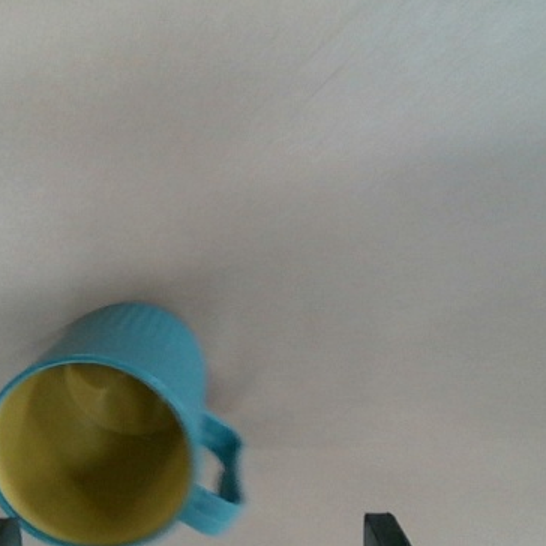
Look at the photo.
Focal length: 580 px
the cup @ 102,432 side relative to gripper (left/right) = left
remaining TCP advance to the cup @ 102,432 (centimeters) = 13.8
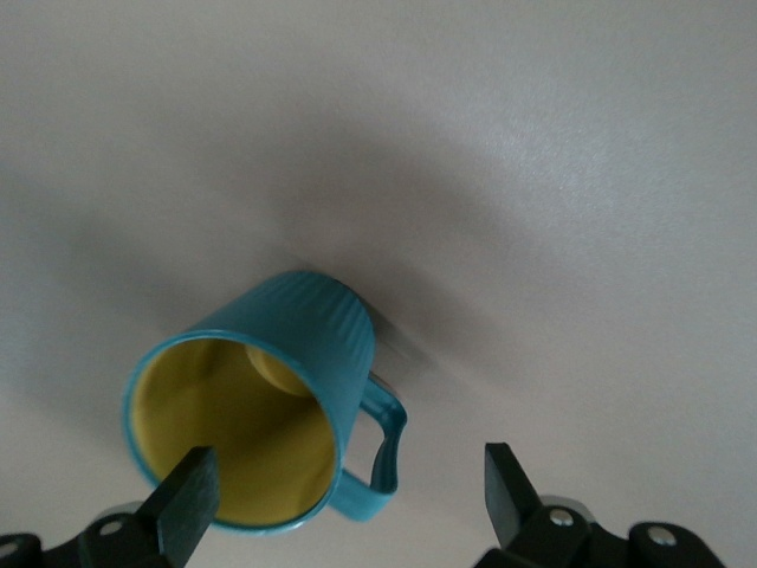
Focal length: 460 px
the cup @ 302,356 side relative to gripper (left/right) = left
